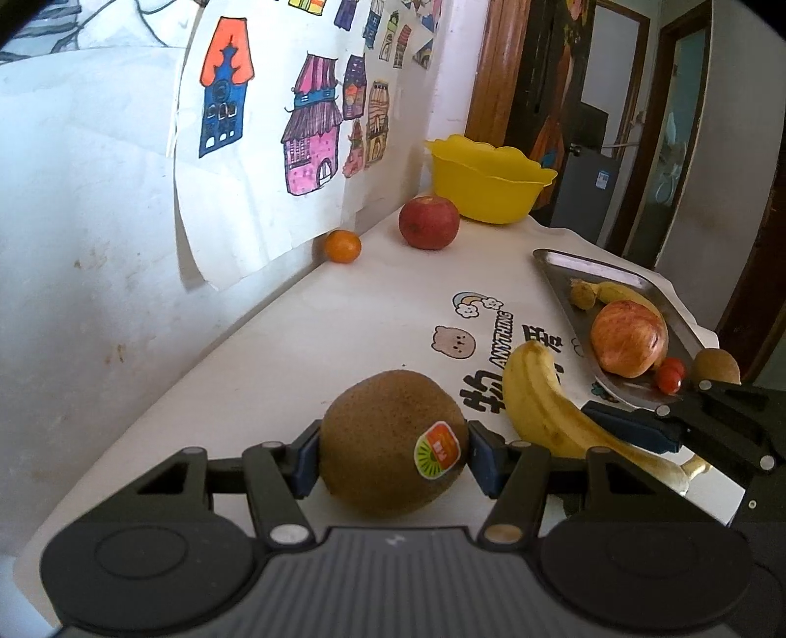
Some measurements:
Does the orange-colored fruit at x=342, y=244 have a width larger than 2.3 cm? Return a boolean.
True
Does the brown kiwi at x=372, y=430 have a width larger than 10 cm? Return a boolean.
False
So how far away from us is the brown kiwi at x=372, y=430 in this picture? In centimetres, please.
12.1 cm
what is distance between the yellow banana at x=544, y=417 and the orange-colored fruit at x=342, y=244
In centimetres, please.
23.4 cm
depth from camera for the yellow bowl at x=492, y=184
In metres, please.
0.471 m
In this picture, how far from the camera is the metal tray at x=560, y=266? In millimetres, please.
452 mm
